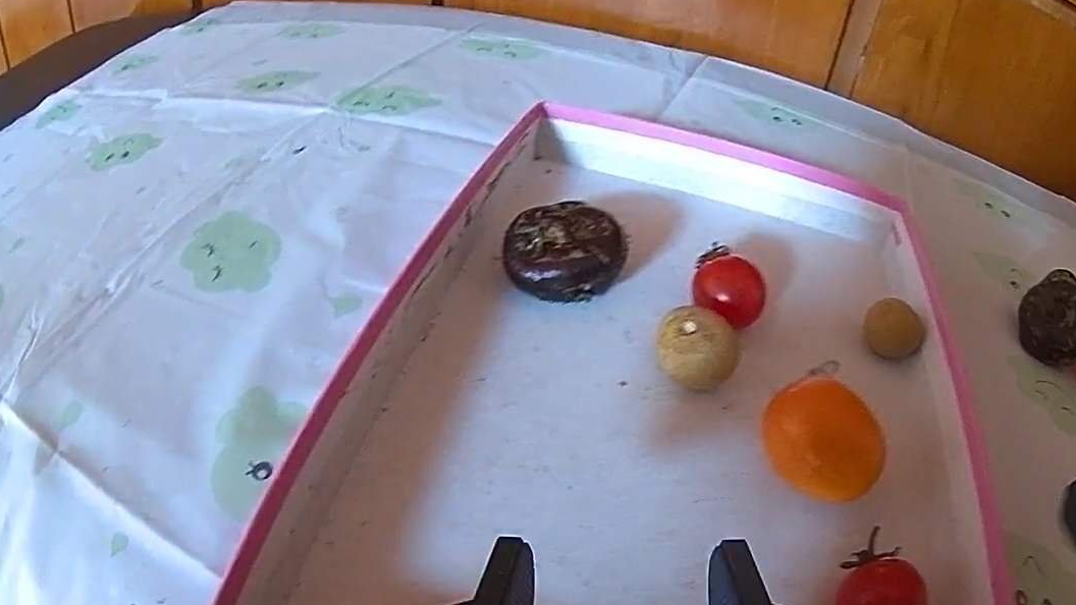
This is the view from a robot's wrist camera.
For it to be horizontally centred in the picture, the orange at x=823, y=436 would have to travel to the left.
Centring the tomato at x=727, y=284 horizontally in the photo means moving it to the left.
Looking at the image, the tomato at x=727, y=284 is positioned relative to the orange at x=823, y=436 in this vertical direction: up.
